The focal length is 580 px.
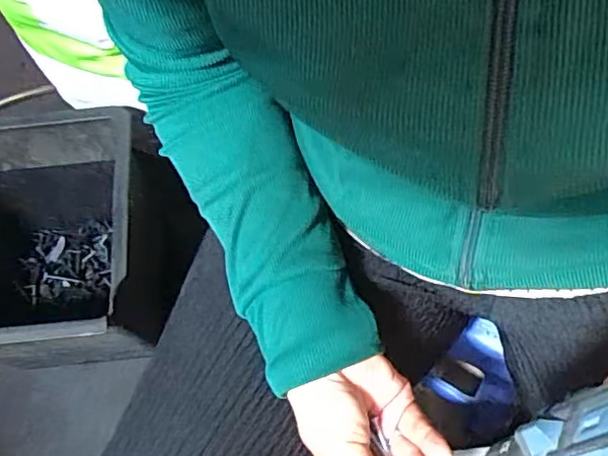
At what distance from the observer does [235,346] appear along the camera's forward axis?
39.4cm

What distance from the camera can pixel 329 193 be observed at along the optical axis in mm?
374

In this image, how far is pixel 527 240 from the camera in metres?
0.328

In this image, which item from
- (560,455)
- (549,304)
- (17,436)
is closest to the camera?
(560,455)

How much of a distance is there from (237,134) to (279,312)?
0.116m

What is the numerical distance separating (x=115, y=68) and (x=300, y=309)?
420mm

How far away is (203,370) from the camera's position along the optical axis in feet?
1.275

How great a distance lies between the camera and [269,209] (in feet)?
1.209

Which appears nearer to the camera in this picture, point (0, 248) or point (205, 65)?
point (205, 65)

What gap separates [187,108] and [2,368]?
0.570 metres

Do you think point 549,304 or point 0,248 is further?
point 0,248

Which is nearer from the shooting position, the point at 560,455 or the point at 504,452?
the point at 560,455

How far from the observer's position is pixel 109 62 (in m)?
0.639

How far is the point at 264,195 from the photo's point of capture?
0.371m

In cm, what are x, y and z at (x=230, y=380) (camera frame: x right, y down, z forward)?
(-4.9, 10.2, 38.5)

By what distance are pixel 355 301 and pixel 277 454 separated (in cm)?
11.8

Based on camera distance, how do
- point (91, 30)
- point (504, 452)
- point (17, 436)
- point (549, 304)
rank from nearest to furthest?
1. point (504, 452)
2. point (549, 304)
3. point (91, 30)
4. point (17, 436)

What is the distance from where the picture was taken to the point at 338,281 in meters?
0.373

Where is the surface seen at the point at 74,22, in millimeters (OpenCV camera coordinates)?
(-228, -204, 600)

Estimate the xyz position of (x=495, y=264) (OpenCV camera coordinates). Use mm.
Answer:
(114, 22, 337)

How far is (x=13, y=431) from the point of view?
2.512 ft

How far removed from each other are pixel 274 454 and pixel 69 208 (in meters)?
0.550

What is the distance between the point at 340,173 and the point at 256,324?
0.111m
